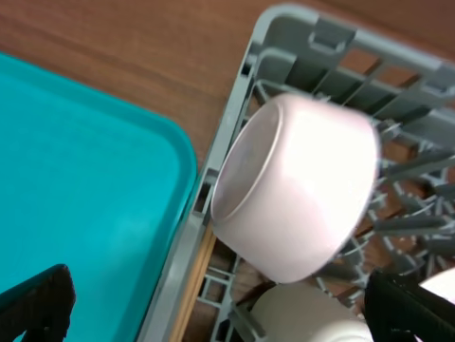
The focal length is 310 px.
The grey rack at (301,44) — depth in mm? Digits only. 239
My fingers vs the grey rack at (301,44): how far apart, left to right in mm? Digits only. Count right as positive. 64
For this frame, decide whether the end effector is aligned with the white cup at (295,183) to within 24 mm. No.
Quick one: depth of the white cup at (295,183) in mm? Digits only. 147
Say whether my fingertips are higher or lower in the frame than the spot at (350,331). Higher.
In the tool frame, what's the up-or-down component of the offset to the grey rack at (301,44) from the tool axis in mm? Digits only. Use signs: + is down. -61
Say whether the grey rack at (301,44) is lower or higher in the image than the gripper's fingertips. Higher.
